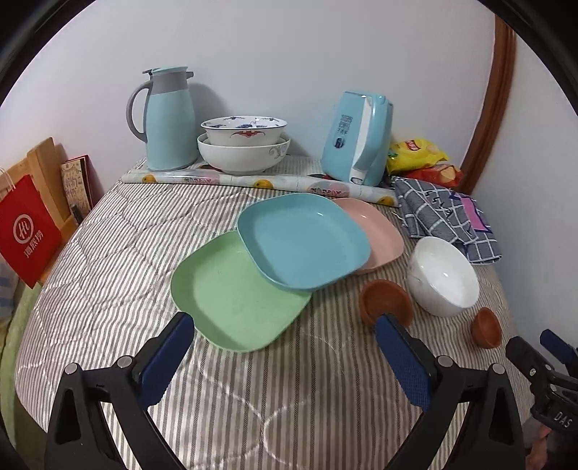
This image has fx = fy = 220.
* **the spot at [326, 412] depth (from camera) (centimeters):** 17.2
